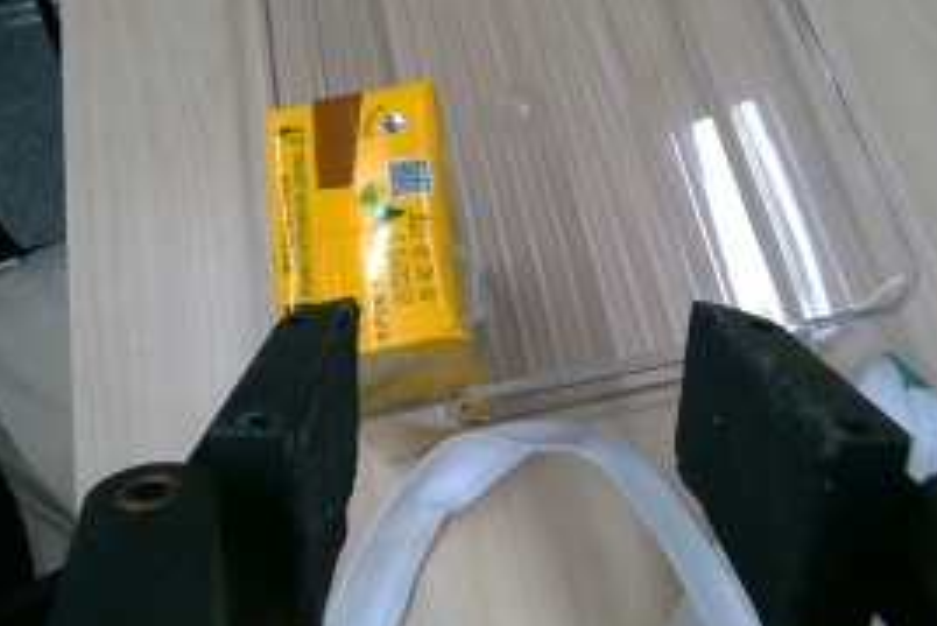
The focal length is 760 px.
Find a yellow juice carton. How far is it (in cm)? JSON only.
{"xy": [358, 180], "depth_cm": 16.7}
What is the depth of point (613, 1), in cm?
31.6
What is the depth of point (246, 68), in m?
0.32
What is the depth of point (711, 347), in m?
0.09
